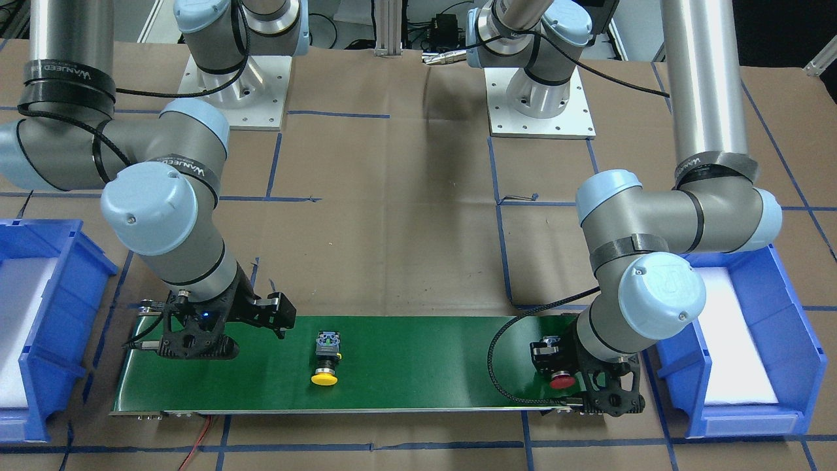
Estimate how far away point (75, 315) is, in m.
0.765
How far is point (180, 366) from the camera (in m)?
0.716
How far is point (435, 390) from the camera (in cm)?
71.7
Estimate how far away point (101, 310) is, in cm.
82.0
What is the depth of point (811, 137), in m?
1.137
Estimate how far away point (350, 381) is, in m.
0.719
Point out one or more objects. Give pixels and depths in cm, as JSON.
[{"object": "aluminium frame post", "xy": [388, 14], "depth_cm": 108.8}, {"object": "red black wire pair", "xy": [208, 419], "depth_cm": 73.4}]
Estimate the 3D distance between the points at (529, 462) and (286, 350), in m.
0.434
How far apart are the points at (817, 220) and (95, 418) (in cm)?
146.2
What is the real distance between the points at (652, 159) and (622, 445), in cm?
64.4
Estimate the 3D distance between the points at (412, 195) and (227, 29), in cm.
49.7
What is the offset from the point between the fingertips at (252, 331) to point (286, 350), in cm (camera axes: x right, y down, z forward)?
3.1, 4.4, 6.7
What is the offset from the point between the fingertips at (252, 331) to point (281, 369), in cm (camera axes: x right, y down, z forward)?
2.9, 7.0, 4.9
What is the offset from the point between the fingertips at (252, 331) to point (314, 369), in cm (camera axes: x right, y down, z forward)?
8.2, 6.9, 4.6
